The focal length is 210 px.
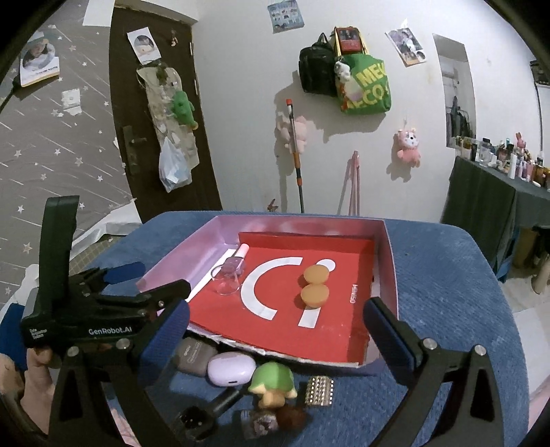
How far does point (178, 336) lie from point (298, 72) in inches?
58.22

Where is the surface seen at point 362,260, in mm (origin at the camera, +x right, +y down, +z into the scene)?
(141, 35, 323)

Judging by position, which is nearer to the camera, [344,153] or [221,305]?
[221,305]

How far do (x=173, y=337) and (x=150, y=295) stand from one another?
7.1 cm

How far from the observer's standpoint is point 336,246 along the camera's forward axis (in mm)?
349

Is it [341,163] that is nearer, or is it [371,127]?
[371,127]

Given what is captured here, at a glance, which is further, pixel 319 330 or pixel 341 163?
pixel 341 163

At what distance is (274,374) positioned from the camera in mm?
164

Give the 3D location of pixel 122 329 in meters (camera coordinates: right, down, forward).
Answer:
(-0.102, 0.061, 0.103)

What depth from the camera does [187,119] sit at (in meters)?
1.070

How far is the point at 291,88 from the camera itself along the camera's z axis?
1112 millimetres

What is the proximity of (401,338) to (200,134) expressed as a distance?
1630mm

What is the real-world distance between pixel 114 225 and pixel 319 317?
88.5cm

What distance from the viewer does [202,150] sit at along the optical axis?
4.603ft

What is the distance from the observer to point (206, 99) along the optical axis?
127.1cm

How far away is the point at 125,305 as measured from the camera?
0.396 feet

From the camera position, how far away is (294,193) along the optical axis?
151.9cm
